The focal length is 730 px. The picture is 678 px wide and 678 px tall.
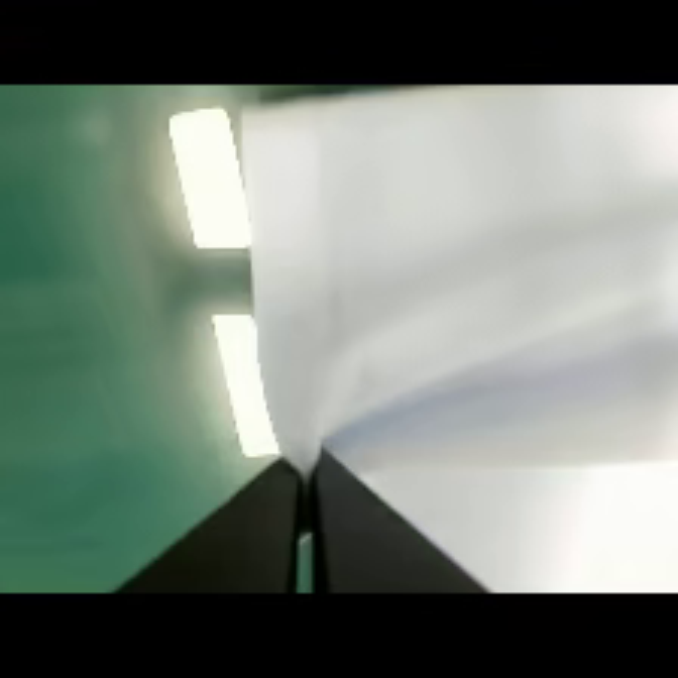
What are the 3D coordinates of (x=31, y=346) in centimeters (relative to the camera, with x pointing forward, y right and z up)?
(22.7, -8.9, 0.1)

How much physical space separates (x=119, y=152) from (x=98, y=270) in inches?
1.40

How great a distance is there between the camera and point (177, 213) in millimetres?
214

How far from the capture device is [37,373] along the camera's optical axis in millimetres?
230

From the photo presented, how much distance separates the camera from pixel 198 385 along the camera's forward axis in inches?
9.05

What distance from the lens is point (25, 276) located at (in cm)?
22.0

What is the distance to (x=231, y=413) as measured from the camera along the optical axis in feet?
0.762

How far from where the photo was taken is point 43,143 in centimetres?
21.2

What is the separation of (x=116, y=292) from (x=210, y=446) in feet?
0.189

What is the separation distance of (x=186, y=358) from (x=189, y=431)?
0.081 ft

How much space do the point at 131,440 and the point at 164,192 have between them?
0.081m

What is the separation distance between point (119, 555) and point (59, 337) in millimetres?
78

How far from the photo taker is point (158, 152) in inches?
8.25

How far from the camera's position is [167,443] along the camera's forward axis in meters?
0.236

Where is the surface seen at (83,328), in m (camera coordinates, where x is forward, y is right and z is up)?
(0.225, -0.072, 0.007)

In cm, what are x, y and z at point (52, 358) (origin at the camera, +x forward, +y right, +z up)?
(22.8, -8.3, -0.2)

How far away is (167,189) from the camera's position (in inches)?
8.36

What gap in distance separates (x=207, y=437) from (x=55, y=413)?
0.161 feet
